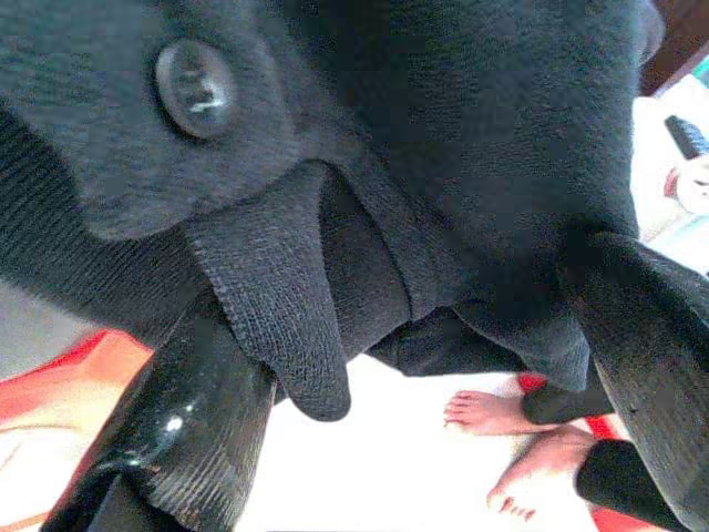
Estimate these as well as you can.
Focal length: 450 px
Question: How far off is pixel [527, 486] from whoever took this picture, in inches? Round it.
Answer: roughly 30 inches

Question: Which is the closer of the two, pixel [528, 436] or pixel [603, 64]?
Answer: pixel [603, 64]

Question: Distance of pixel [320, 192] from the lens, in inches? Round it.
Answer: roughly 3 inches

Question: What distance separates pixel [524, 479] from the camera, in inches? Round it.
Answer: roughly 30 inches

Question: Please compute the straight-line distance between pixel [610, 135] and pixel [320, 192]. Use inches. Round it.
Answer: roughly 2 inches

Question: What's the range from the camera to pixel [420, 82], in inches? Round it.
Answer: roughly 3 inches

